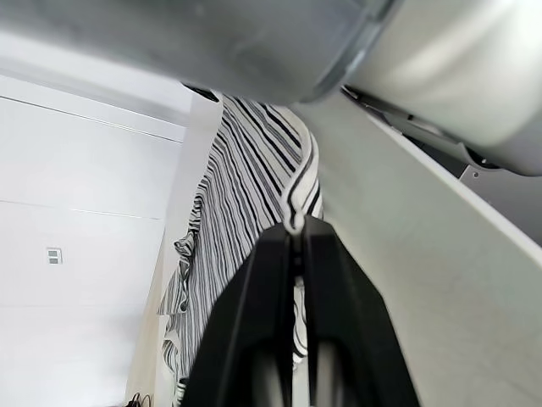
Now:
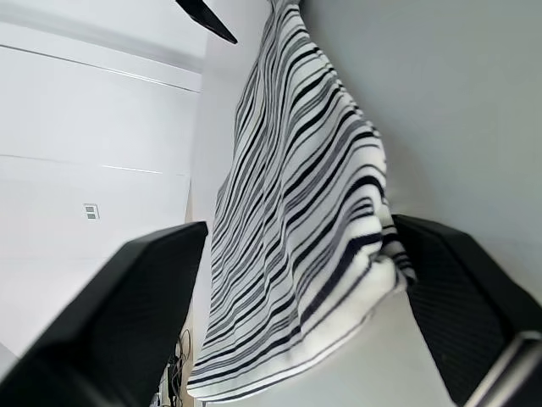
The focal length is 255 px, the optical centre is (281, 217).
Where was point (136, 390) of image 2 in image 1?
on the gripper
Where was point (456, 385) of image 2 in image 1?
on the gripper
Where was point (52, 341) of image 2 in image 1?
on the gripper
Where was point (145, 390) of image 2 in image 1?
on the gripper
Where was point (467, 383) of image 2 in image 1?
on the gripper
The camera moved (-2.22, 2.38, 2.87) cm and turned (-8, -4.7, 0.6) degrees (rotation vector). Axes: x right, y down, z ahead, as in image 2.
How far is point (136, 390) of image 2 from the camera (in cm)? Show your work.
Same point in image 1: it moves with the camera, so can't triangulate
Depth by eye: about 6.3 cm
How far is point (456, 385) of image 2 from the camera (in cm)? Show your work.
Same point in image 1: it moves with the camera, so can't triangulate
Depth by eye: about 6.4 cm
